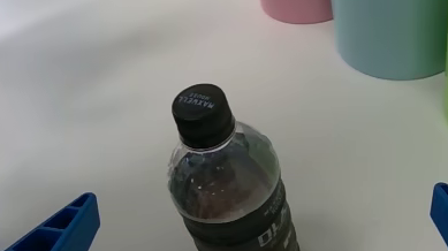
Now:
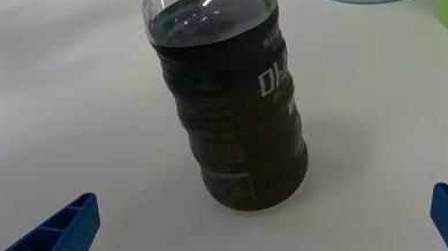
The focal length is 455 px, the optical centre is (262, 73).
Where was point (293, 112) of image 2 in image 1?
[288, 244]
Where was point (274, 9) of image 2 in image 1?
[276, 186]
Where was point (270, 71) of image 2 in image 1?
[268, 231]
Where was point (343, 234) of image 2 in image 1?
out of view
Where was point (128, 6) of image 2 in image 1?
[162, 36]
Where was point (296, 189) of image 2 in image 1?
out of view
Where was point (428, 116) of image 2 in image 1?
[411, 233]
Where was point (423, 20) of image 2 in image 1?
[429, 110]
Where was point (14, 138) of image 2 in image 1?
[59, 185]
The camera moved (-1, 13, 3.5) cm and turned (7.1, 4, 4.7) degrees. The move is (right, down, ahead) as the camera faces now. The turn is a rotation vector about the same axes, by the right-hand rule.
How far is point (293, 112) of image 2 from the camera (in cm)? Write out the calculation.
In image 1: (288, 244)
Lens distortion: small
With the camera's turn undone = (288, 244) rotated by (-7.1, -4, -4.7) degrees = (274, 310)
Shift in y = 310 - 112 = 198 px
Pixels from centre = 310 - 73 = 237 px
Depth = (focal length * move down - pixels from centre * move ahead) / shift = (455 * 13 - 237 * 3.5) / 198 = (5915 - 829.5) / 198 = 5085.5 / 198 = 25.7 cm
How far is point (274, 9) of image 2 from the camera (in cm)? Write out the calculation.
In image 1: (276, 186)
Lens distortion: small
With the camera's turn undone = (276, 186) rotated by (-7.1, -4, -4.7) degrees = (256, 248)
Shift in y = 248 - 9 = 239 px
Pixels from centre = 248 - 73 = 175 px
Depth = (focal length * move down - pixels from centre * move ahead) / shift = (455 * 13 - 175 * 3.5) / 239 = (5915 - 612.5) / 239 = 5302.5 / 239 = 22.2 cm
